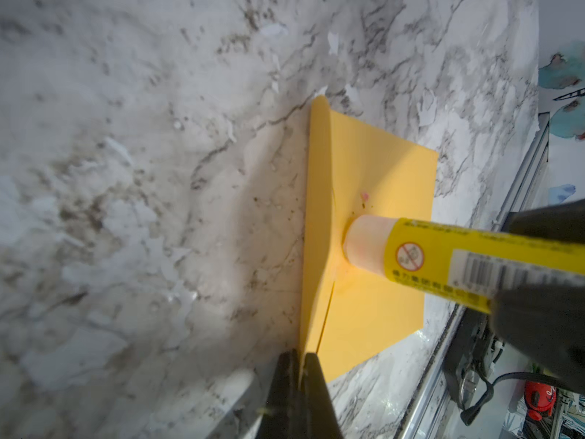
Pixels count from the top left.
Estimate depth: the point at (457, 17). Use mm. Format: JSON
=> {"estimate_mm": 160}
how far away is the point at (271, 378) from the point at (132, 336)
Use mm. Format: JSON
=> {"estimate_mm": 53}
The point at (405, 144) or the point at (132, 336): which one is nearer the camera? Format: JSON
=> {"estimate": "point at (132, 336)"}
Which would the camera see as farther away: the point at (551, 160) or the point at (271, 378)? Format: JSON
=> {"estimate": "point at (551, 160)"}
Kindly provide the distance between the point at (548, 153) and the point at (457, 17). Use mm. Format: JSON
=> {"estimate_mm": 407}
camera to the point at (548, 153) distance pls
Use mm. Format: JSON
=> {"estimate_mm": 410}
